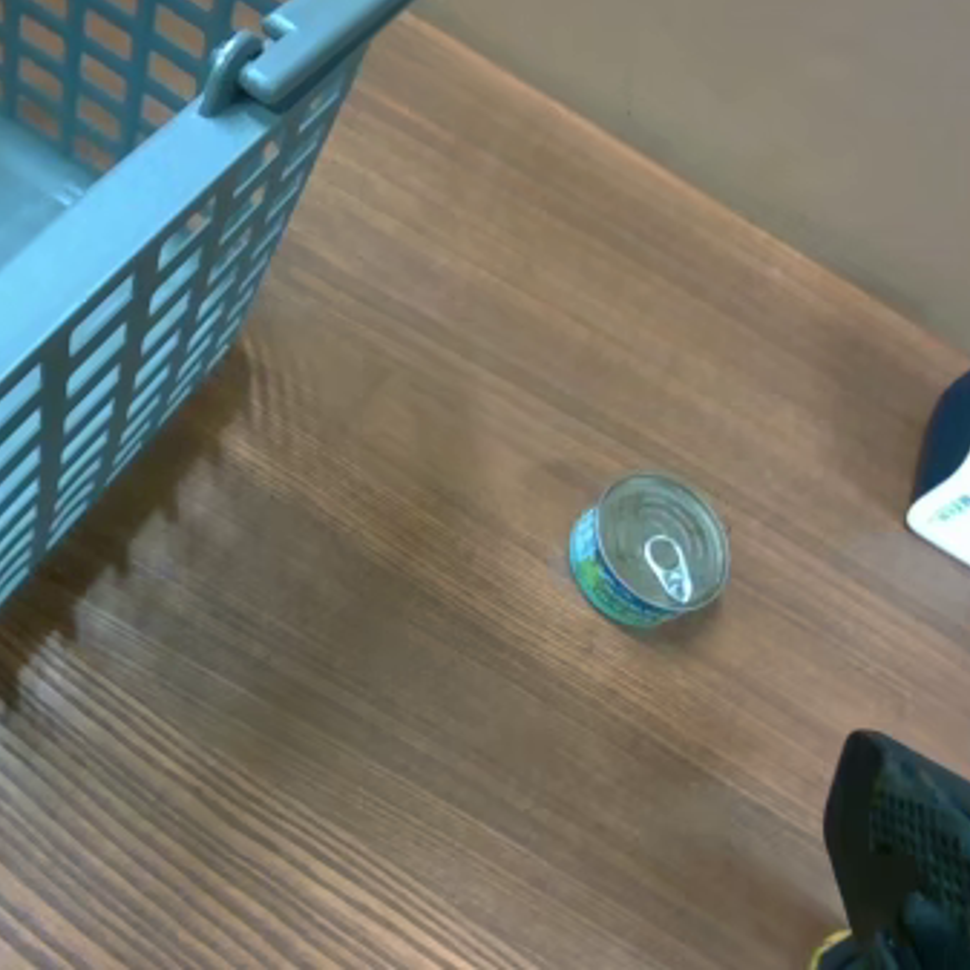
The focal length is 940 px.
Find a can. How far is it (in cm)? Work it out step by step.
Location: (646, 542)
Edge pixels: (597, 608), (707, 498)
Apparent size = √((707 − 597)² + (608 − 498)²) = 156 px
Real size ≈ 8.4 cm
Depth = focal length × real size ÷ apparent size = 940 × 8.4 ÷ 156 = 50.6 cm
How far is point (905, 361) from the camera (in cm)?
63.5
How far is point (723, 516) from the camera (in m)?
0.532
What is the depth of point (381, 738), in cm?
42.3
